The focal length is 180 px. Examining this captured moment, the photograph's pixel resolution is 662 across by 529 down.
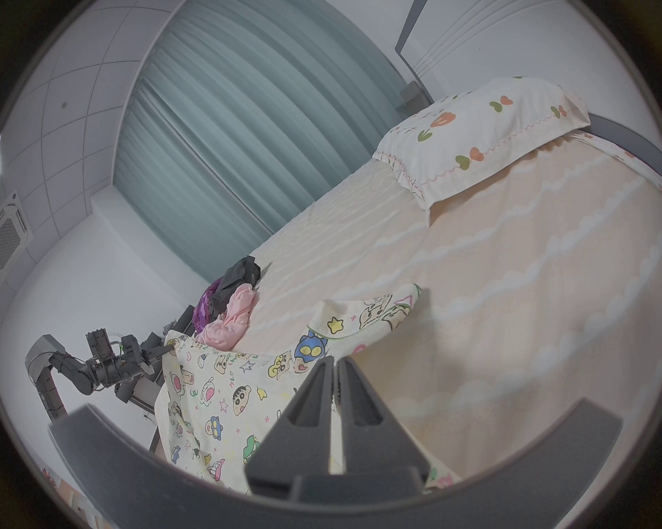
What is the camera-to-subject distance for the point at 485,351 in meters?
0.095

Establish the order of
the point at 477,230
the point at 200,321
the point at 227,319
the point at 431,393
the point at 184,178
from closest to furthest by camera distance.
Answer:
the point at 431,393, the point at 477,230, the point at 227,319, the point at 200,321, the point at 184,178

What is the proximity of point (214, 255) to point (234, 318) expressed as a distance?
2053 millimetres

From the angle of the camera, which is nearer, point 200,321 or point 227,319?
point 227,319

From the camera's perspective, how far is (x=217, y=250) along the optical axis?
202.0cm

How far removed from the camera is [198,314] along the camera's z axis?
624 millimetres

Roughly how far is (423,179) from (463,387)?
252 millimetres

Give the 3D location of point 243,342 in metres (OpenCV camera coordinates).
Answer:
(-0.207, 0.185, 0.379)

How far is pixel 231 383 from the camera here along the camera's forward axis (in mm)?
230

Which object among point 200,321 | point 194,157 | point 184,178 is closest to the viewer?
point 200,321

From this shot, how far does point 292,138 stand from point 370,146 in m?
0.591

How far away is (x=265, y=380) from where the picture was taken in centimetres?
20.2

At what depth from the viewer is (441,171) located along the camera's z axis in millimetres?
208

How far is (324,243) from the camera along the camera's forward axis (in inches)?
18.32

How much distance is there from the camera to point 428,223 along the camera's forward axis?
0.226m

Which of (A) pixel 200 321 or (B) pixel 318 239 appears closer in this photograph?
(B) pixel 318 239

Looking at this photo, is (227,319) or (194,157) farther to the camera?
(194,157)

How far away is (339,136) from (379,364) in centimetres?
142.4

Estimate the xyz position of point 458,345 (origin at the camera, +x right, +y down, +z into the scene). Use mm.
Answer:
(99, 63, 113)

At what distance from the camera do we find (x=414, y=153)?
25.2cm

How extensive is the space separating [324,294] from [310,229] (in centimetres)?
43.6

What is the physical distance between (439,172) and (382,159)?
0.551 m

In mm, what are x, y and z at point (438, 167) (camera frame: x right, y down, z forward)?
(154, -139, 210)
